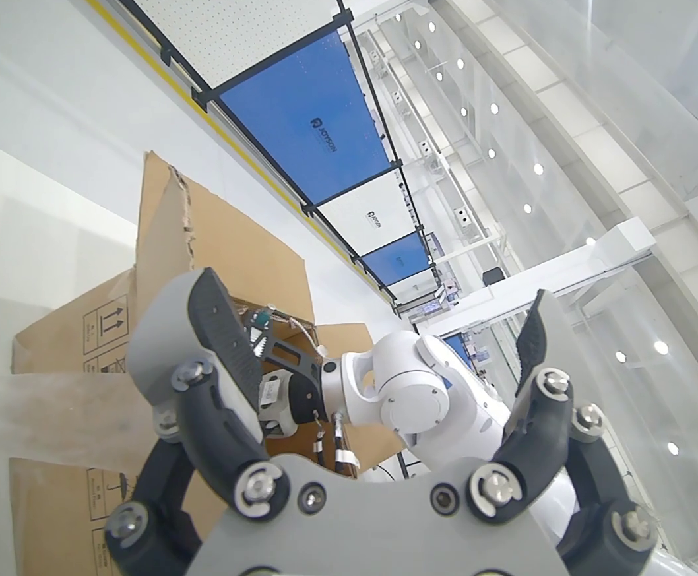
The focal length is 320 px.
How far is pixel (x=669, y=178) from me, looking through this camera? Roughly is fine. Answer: Somewhere near 155 inches.
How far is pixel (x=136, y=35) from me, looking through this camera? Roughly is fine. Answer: Somewhere near 68 inches.
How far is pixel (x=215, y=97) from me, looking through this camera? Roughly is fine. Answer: Somewhere near 85 inches.
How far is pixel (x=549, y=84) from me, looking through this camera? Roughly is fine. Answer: Somewhere near 186 inches.
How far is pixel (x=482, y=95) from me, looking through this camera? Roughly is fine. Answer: Somewhere near 238 inches.
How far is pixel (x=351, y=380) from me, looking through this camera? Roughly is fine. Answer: Somewhere near 13 inches.
